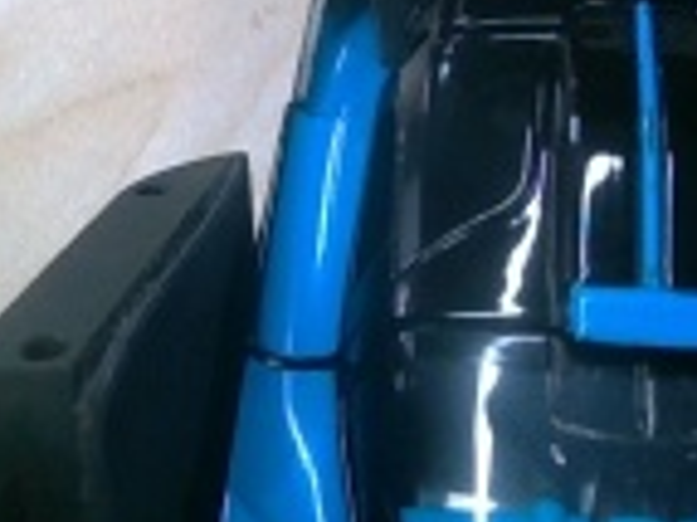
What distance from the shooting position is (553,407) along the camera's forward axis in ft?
0.26

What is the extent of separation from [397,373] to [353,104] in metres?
0.02

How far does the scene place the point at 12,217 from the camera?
0.13 m

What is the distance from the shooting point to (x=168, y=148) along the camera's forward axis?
5.15 inches

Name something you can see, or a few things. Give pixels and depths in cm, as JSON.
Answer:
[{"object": "car", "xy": [640, 304], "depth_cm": 7.9}]

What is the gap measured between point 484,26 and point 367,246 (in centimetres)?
2.2

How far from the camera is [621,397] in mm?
79

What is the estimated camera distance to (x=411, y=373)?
82 millimetres

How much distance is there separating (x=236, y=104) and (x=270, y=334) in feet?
0.17

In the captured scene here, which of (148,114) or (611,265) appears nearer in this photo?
(611,265)

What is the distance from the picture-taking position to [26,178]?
13.1 centimetres

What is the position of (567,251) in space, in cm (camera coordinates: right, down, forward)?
(1.7, -0.1, 8.2)

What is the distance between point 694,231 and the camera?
0.08 m

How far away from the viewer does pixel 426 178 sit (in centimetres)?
8.7

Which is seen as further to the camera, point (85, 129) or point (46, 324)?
point (85, 129)

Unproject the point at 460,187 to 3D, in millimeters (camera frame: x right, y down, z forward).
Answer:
(9, -6, 86)

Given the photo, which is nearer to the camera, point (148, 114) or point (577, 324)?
point (577, 324)
